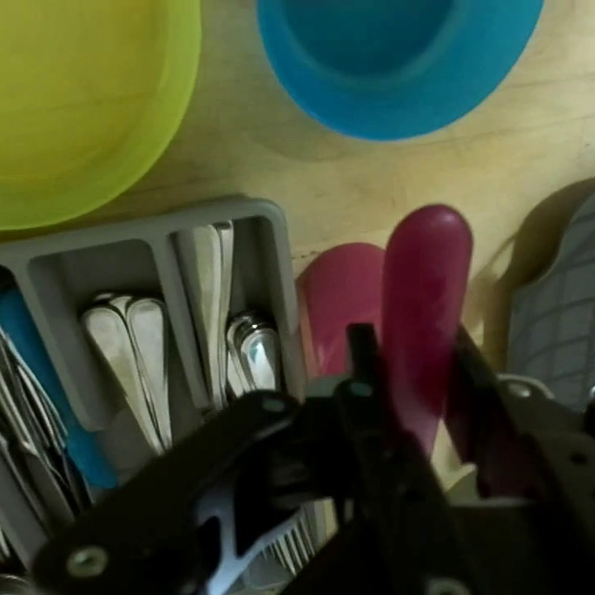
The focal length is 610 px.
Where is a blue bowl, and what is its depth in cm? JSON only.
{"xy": [388, 64], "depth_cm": 29.5}
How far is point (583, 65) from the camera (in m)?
0.319
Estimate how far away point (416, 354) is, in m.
0.148
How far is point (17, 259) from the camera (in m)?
0.267
